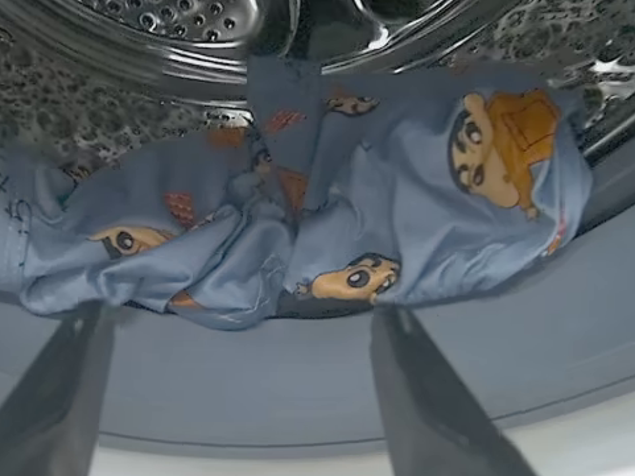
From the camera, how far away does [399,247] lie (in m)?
0.249

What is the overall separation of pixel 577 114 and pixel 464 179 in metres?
0.046

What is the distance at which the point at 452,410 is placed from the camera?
79mm

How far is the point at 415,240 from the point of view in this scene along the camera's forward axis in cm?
24.7

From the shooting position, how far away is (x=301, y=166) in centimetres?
26.9

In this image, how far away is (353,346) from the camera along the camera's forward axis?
248mm

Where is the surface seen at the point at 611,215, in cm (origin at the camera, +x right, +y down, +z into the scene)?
(10.0, -0.7, 22.6)

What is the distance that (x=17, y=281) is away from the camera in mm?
215

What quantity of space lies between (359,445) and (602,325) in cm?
9.1

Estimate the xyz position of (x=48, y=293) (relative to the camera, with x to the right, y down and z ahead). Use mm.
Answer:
(-96, 20, 222)

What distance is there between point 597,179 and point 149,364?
175 mm

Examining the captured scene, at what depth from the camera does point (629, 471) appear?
0.841ft

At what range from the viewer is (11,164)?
22.1 centimetres

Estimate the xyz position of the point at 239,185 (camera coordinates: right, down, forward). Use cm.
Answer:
(-3.2, -2.1, 26.4)

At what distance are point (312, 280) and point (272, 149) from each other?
0.061m

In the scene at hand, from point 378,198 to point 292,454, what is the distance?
0.103m

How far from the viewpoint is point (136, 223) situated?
0.237 meters

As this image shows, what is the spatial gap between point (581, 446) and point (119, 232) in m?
0.188
